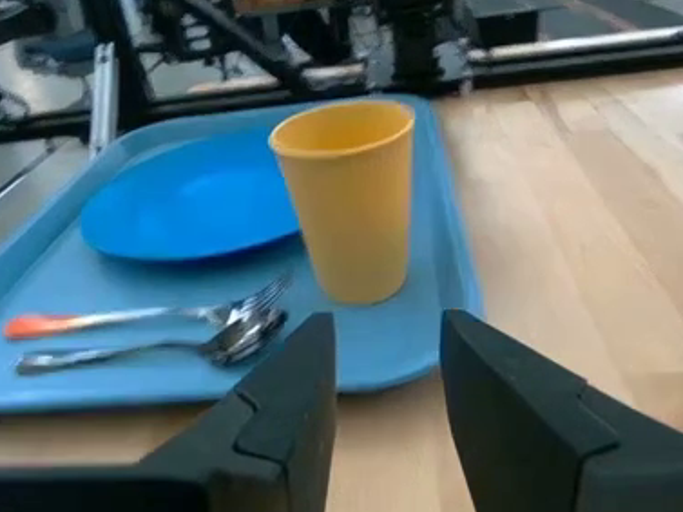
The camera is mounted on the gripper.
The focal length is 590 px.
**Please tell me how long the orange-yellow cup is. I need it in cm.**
Approx. 12.2 centimetres

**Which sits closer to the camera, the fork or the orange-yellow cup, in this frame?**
The orange-yellow cup

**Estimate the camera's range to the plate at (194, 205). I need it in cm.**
Approx. 52.8 centimetres

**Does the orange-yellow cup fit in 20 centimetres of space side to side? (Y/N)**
Y

